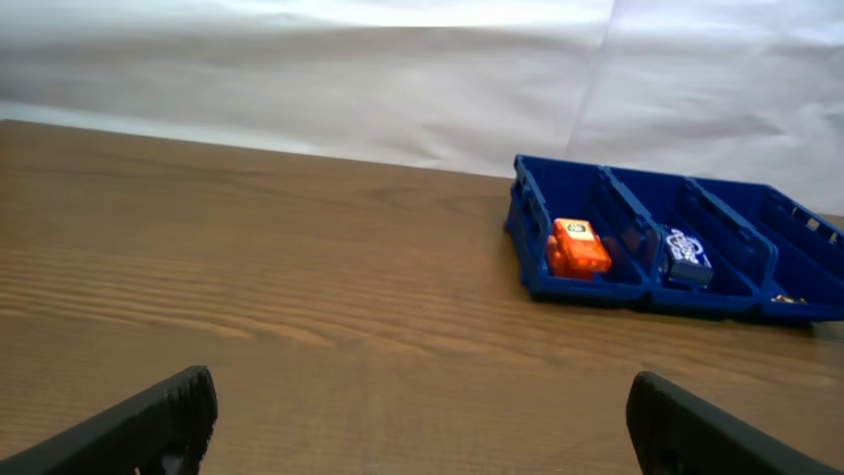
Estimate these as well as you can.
Camera view: the small orange box at [578, 257] left or right of the gripper? -> right
Let me know the depth of the small orange box at [578, 257]. Give it in meters. -> 0.385
